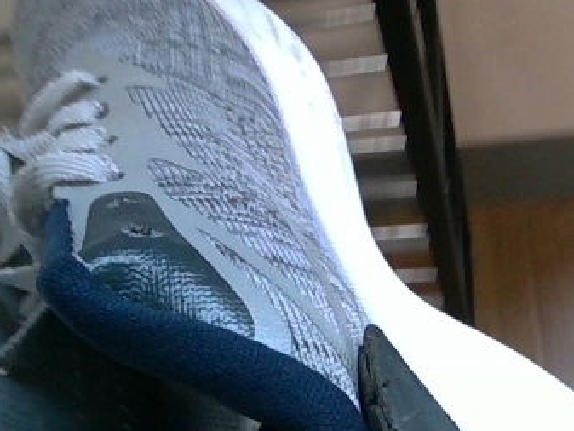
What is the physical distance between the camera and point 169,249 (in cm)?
9.1

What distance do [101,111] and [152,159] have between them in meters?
0.03

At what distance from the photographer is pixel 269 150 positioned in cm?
13.5

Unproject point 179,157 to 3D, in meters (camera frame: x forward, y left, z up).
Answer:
(0.121, 0.019, 0.010)

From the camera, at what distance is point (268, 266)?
93 millimetres

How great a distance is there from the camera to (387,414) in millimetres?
77

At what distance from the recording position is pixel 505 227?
777 millimetres

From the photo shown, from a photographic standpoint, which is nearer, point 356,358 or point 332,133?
point 356,358

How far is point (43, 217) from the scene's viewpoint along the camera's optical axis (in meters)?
0.11

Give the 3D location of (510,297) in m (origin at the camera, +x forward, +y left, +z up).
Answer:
(0.730, -0.240, -0.088)

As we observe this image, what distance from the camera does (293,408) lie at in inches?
2.89

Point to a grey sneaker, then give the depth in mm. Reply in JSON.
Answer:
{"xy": [191, 137], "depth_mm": 130}

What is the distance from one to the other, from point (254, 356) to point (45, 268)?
0.109 feet

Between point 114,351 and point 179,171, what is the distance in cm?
4.3

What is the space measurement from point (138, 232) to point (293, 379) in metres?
0.03

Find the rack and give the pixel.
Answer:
[402,86]

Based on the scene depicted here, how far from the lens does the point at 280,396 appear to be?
74 mm
